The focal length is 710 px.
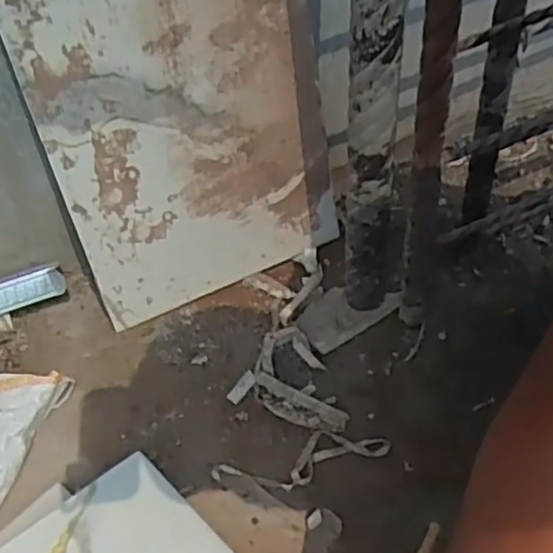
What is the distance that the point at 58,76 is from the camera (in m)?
0.58

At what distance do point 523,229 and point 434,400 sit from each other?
0.846 ft

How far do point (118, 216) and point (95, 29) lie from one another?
167mm

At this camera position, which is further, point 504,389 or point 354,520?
point 504,389

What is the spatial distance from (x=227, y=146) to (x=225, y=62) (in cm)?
7.8

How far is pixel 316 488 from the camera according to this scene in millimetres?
603

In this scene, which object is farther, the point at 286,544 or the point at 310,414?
the point at 310,414

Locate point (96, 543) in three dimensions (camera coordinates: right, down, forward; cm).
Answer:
(-12.5, 18.5, 47.9)

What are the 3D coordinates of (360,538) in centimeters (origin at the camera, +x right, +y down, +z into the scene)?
(6.7, 21.2, 58.0)

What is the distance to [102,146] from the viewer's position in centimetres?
62.4

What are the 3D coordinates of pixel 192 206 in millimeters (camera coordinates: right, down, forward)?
(-83, -68, 693)

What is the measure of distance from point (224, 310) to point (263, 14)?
0.953 ft

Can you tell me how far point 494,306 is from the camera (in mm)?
735

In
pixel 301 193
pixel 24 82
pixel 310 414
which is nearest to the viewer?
pixel 24 82

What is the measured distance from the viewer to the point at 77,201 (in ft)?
2.08

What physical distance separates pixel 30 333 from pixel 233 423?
24.0 centimetres

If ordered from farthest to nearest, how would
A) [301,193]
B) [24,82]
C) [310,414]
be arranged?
1. [301,193]
2. [310,414]
3. [24,82]

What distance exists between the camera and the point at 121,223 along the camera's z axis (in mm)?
664

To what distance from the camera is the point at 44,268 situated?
706 mm

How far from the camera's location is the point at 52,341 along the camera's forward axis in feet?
2.35

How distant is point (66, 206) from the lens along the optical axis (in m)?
0.64

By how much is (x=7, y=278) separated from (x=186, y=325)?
0.614ft

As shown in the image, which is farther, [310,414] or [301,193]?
[301,193]
